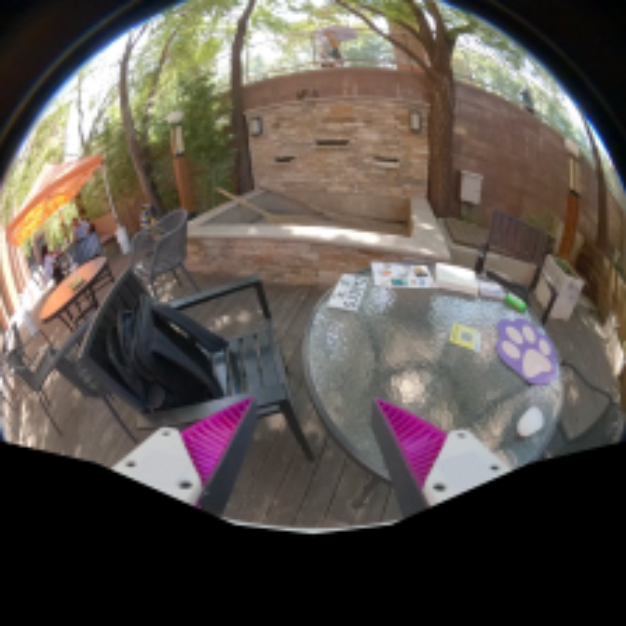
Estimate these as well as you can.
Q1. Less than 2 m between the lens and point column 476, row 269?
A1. Yep

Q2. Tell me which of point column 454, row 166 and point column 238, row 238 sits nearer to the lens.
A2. Point column 238, row 238

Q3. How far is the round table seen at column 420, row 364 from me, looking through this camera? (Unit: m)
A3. 0.51 m

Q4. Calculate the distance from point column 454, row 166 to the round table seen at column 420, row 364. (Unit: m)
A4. 3.41 m

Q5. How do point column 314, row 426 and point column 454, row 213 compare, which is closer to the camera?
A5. Point column 314, row 426

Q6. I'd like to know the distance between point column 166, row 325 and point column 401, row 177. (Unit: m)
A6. 3.27 m

